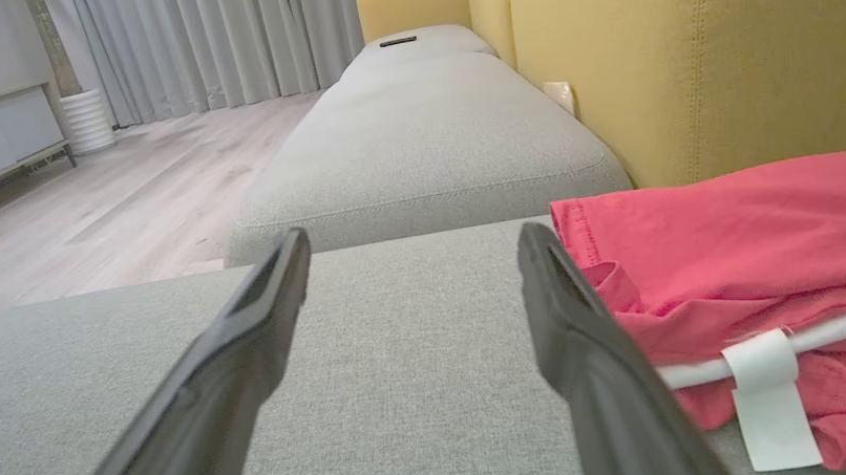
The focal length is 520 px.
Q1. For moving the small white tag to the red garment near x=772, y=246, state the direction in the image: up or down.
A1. up

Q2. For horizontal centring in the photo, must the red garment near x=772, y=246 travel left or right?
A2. left

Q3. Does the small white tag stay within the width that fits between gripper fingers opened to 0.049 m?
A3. Yes

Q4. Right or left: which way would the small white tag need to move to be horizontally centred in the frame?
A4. left

